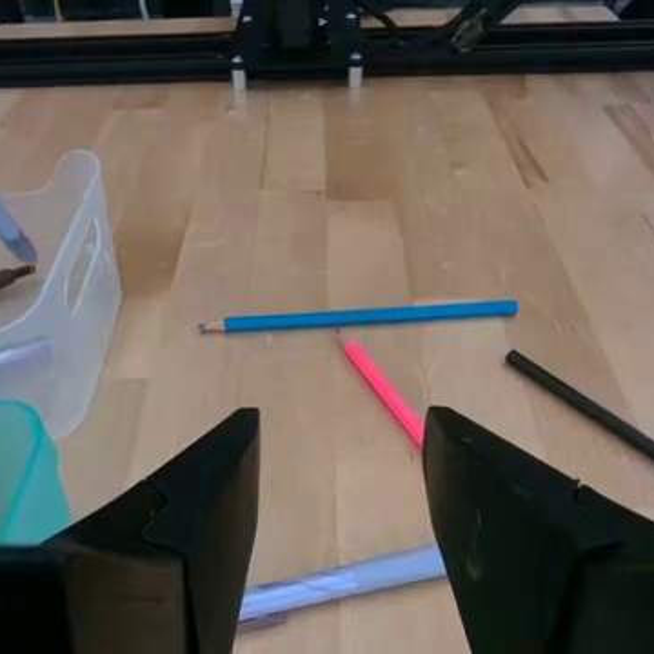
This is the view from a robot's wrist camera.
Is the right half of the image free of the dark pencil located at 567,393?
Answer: no
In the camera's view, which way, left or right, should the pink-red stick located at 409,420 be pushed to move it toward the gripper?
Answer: left
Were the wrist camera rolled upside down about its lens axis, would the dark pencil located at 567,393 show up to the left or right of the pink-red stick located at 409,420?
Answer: left
